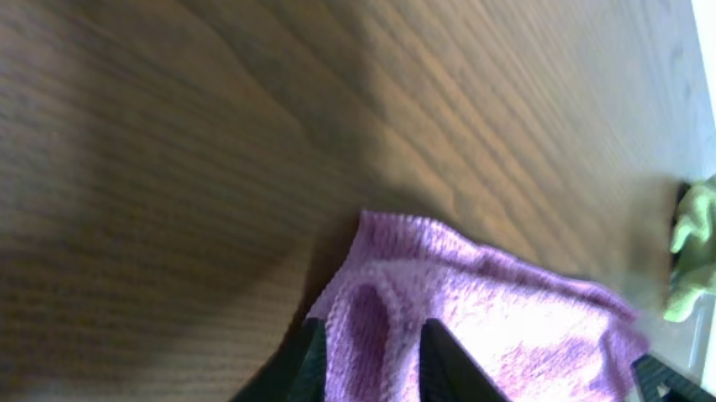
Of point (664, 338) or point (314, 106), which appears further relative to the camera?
point (664, 338)

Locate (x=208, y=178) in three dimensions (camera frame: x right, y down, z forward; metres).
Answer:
(-0.038, -0.006, 0.103)

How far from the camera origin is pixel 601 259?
0.316 metres

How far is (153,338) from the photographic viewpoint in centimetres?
9.9

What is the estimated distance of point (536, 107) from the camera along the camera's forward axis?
214 mm

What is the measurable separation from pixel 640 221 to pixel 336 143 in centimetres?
37.9

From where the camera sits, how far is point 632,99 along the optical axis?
322 millimetres

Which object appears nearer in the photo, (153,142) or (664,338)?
(153,142)

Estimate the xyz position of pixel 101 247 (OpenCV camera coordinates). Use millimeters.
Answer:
(-56, 10, 89)

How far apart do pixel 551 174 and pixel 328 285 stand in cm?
16.8

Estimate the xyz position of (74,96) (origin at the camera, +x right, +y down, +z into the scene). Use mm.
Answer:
(-58, -21, 83)

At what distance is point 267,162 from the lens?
0.371 ft

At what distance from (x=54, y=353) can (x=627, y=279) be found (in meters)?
0.436

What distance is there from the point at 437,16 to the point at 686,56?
0.453m

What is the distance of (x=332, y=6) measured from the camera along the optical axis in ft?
0.398

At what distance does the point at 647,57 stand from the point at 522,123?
22.9 cm

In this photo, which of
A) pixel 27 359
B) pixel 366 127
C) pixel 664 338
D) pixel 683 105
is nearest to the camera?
pixel 27 359

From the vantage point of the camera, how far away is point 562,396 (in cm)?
23.1

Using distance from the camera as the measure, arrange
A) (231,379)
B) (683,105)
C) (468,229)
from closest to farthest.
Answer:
(231,379) < (468,229) < (683,105)

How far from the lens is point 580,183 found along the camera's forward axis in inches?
10.55

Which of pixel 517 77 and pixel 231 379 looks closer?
pixel 231 379

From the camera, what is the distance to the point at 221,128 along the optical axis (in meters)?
0.104
